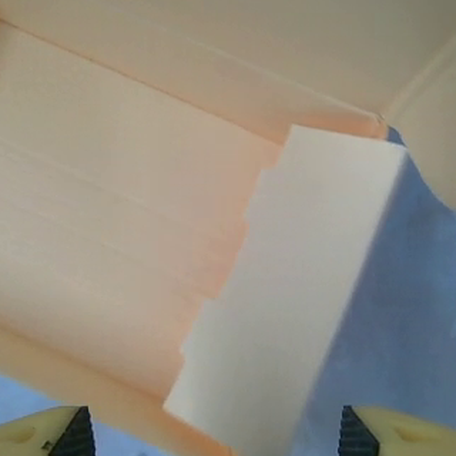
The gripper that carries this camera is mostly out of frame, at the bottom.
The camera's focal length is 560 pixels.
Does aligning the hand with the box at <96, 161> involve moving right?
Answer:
no
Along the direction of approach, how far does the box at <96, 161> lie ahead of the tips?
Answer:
14.6 cm
